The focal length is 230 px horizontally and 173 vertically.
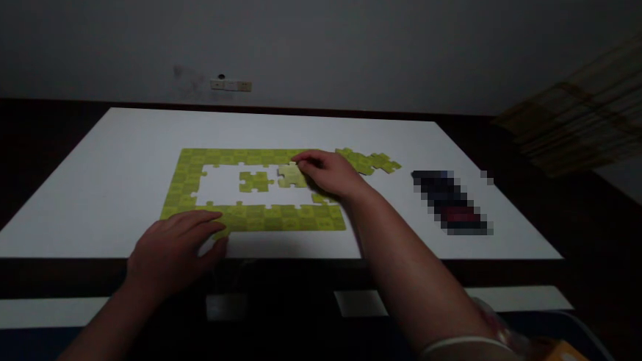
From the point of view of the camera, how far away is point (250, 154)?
46.8 cm

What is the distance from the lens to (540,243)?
0.524 m

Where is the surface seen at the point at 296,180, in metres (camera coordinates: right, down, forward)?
(-0.049, 0.001, 0.449)

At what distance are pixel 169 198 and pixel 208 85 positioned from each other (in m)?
1.164

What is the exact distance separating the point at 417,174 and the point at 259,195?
337mm

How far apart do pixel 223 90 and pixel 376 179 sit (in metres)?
1.185

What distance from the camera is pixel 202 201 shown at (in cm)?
37.7

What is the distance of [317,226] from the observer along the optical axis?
41.3 cm

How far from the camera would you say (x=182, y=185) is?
1.256 ft

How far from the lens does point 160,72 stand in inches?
39.15

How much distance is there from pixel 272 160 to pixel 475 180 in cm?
41.0

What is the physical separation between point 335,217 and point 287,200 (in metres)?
0.091

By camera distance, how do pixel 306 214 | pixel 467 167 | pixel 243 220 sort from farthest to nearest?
pixel 467 167 → pixel 306 214 → pixel 243 220

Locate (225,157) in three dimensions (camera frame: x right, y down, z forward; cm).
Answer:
(-20.1, -6.0, 44.5)

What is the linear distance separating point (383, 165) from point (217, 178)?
0.359 m

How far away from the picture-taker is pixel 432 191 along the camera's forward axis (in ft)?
1.726

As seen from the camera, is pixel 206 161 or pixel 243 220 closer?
pixel 243 220

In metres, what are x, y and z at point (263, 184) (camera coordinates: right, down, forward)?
(-0.113, 0.011, 0.433)

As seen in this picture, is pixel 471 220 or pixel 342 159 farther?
pixel 471 220

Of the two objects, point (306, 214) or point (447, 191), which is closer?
point (306, 214)

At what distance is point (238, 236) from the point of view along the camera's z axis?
1.199ft

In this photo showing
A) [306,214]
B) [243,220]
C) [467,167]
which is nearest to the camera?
[243,220]

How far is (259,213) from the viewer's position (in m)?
0.395
